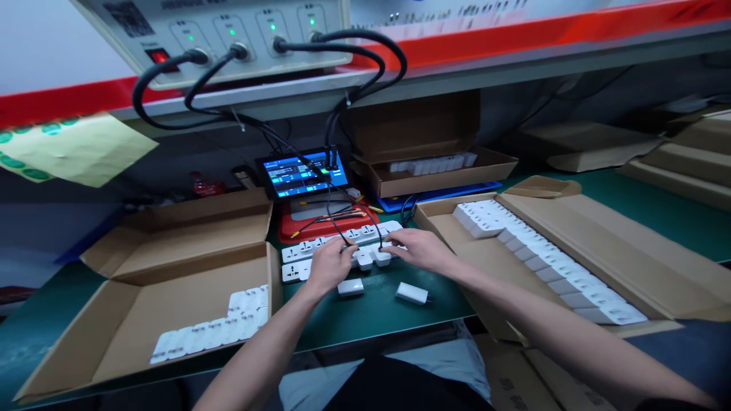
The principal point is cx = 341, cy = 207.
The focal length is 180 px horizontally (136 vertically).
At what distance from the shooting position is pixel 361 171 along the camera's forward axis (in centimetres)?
78.5

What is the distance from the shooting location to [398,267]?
0.47 meters

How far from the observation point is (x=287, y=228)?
0.60m

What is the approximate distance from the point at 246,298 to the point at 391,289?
0.34 meters

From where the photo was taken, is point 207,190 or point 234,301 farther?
point 207,190

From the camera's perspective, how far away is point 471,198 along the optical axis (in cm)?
55.0

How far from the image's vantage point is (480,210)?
533 mm

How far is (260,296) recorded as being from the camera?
418 mm

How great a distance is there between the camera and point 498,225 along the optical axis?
1.606 ft

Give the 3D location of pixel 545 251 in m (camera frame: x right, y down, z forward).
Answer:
(0.477, 0.138, 0.426)

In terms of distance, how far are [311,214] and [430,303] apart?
455 mm

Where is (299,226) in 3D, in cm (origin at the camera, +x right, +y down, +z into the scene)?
(-13.9, 8.3, 59.4)

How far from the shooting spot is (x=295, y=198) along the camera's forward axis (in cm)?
69.9

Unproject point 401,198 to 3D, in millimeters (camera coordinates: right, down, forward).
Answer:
(215, -41, 662)

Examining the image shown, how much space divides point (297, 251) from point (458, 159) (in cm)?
73.0

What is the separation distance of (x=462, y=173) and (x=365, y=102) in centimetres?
43.0

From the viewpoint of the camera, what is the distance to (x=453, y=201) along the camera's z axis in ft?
1.84

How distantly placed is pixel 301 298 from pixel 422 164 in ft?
2.28

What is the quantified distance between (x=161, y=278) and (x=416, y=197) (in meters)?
0.84
